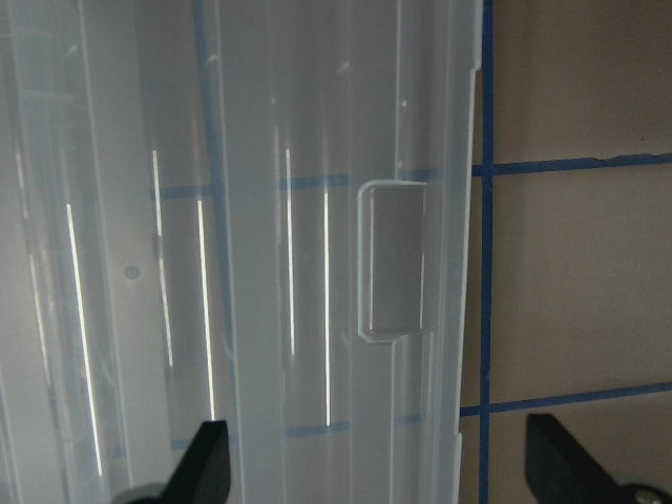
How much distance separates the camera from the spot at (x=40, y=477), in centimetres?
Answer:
44.9
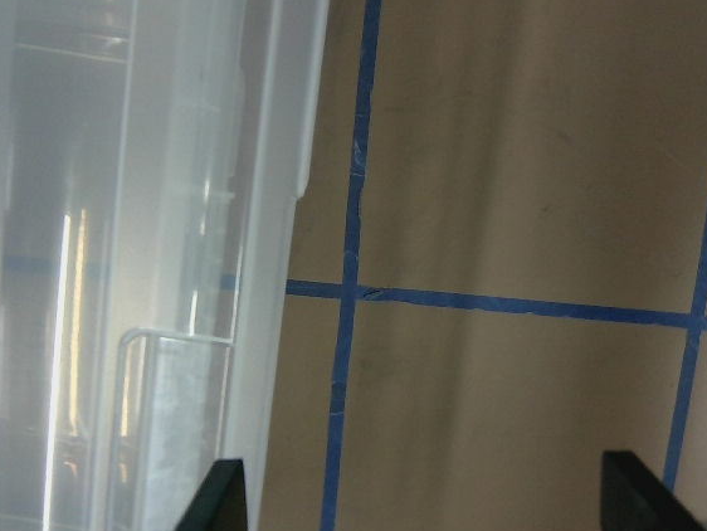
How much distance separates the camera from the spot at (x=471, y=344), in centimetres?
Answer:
39.2
